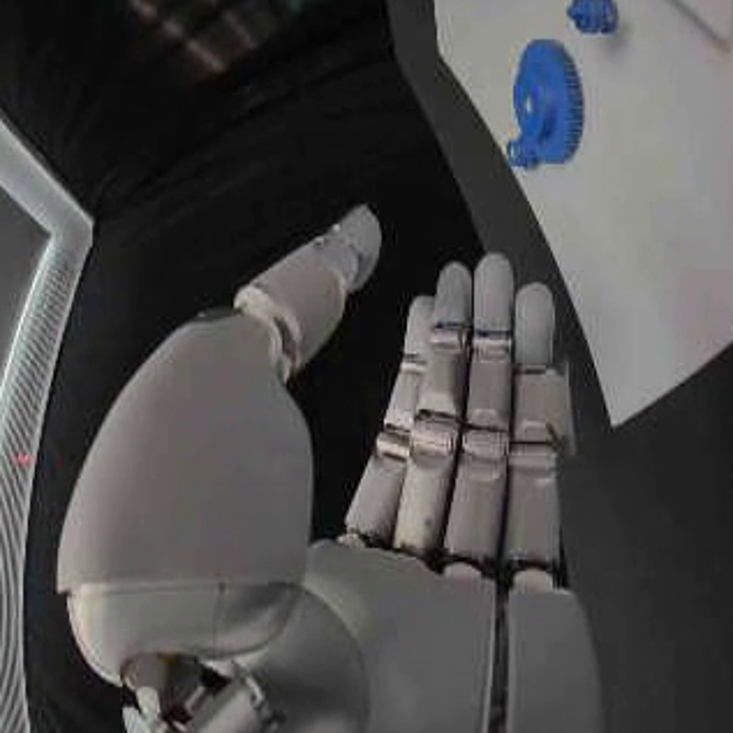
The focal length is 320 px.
Operator: Let me know the depth of point <560, 77>. [millimeters] Roughly is fine.
Robot: approximately 123mm
Operator: depth check: point <375, 153> vs the gear at pixel <544, 95>, which is farther
Robot: point <375, 153>
Operator: Measure the straight-line distance from point <560, 77> to point <204, 160>. [millimeters] Roughly is fine.
Robot: approximately 1323mm
